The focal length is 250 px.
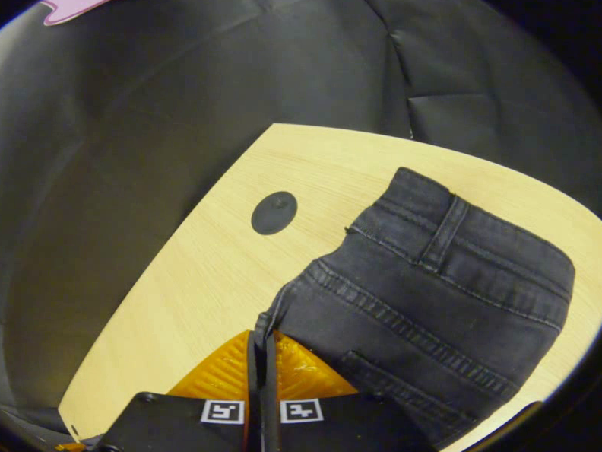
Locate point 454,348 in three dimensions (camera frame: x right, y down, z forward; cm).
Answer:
(9.3, 7.3, 10.7)

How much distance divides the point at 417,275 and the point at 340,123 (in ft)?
1.489

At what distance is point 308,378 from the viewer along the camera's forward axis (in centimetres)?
8.7

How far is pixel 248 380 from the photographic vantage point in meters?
0.082

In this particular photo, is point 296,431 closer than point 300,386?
Yes

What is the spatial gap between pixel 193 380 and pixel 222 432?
0.040 m

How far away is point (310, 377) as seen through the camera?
8.7 cm

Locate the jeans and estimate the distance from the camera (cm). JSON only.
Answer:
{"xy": [432, 303], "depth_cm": 12.8}

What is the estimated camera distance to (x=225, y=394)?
0.227 feet

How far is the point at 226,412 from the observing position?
5.4 cm

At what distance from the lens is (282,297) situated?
0.158m

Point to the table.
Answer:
(197, 281)

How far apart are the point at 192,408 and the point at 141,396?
20mm

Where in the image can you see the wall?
[197,90]

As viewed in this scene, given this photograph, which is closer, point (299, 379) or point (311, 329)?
point (299, 379)

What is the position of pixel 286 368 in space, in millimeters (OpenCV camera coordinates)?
(-4, 71, 95)

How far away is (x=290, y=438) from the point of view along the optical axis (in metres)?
0.044

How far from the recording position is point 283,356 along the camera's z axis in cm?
10.7

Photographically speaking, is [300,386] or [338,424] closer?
[338,424]

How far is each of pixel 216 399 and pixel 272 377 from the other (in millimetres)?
27
